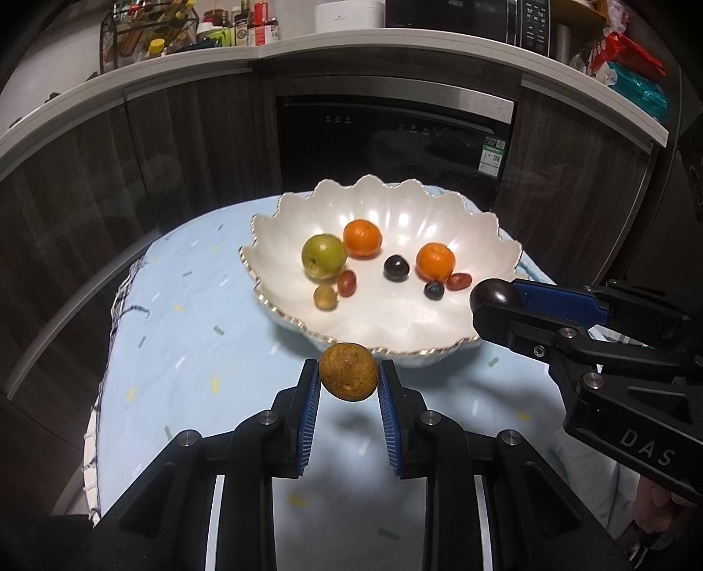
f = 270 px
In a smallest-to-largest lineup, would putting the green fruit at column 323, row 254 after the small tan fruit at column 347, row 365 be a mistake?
No.
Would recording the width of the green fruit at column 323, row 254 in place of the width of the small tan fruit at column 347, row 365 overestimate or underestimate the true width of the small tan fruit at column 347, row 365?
Overestimate.
